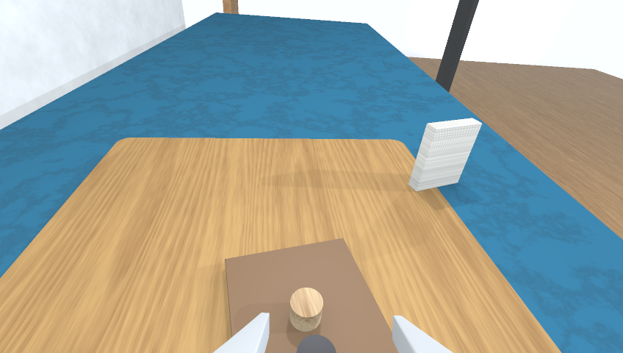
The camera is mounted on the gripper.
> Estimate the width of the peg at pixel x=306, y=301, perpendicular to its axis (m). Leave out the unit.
0.019
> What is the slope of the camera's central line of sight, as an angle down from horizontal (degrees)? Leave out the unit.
34
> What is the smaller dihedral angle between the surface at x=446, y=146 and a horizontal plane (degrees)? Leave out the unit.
90
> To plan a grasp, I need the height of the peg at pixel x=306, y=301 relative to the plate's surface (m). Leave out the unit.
0.015
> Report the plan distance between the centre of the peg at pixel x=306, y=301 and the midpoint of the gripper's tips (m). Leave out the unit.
0.028
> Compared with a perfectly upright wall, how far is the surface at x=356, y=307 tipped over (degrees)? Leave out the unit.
90
